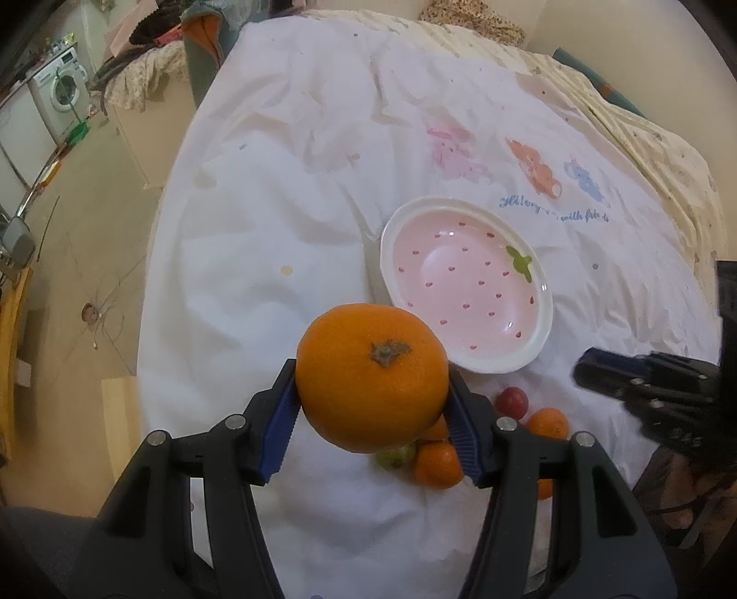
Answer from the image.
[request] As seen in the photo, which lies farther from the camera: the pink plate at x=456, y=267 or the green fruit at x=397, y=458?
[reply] pink plate
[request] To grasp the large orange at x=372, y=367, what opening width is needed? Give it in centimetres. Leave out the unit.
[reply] 5.3
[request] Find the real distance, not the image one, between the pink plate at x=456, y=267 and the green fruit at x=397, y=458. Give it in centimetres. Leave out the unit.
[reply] 19.9
